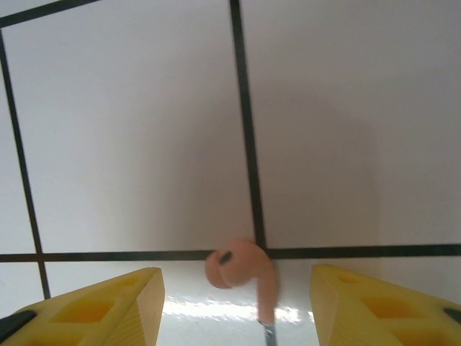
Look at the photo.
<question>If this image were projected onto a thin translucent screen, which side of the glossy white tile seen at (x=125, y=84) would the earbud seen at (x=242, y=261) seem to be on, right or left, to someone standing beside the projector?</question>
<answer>right</answer>
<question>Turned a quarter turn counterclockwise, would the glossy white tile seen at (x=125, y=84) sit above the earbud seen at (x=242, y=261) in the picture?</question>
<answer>no</answer>
